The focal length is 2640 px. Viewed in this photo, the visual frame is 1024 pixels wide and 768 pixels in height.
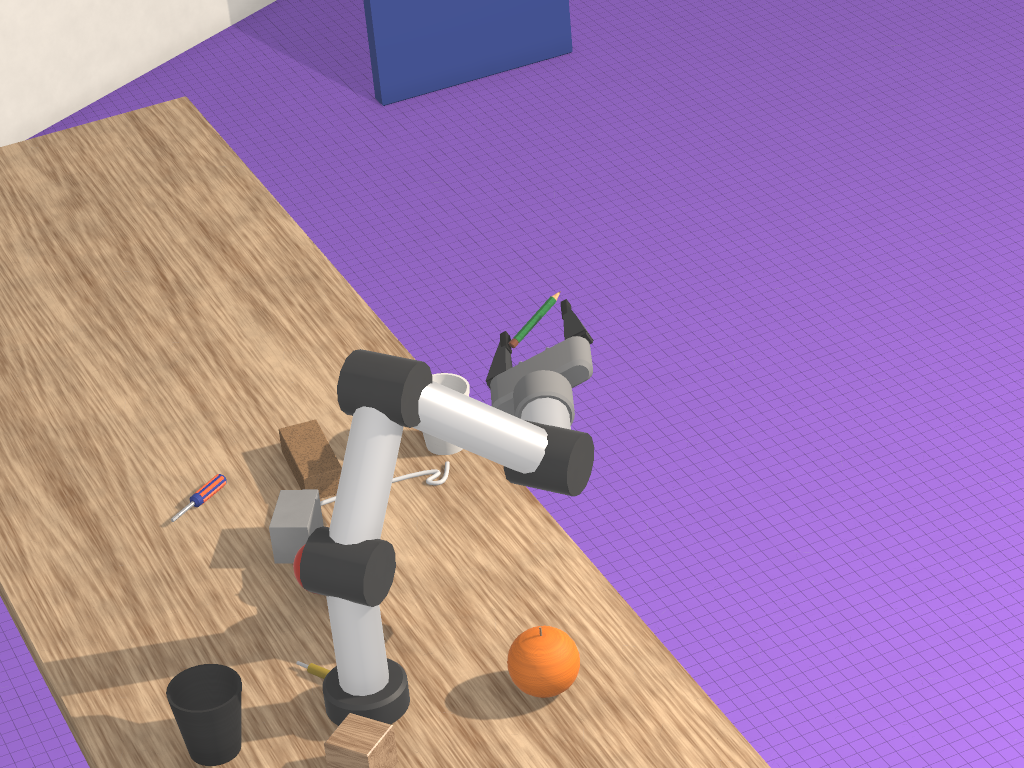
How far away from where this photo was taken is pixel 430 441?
308.4cm

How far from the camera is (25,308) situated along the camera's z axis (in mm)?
3456

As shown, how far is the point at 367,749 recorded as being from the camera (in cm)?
258.3

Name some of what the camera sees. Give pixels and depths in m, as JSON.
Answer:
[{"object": "screwdriver", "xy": [204, 494], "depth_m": 3.041}, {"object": "box", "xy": [311, 458], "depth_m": 3.047}]

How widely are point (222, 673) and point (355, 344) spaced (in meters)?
0.739

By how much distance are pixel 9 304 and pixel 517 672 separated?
1109mm

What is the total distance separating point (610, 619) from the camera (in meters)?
2.805

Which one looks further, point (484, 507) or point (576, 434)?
point (484, 507)

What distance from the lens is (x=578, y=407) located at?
183.49 inches

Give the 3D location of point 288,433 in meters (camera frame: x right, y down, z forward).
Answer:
(-0.262, 0.058, 3.095)

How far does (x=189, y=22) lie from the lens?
19.730ft

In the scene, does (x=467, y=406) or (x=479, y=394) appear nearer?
(x=467, y=406)

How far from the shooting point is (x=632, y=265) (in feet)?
16.596

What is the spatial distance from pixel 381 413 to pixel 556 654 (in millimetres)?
308

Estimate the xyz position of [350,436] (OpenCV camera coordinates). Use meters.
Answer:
(-0.160, 0.052, 2.611)

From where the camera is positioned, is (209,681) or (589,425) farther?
(589,425)

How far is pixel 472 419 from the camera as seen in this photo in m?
2.647

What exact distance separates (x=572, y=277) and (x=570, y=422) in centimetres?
226.7
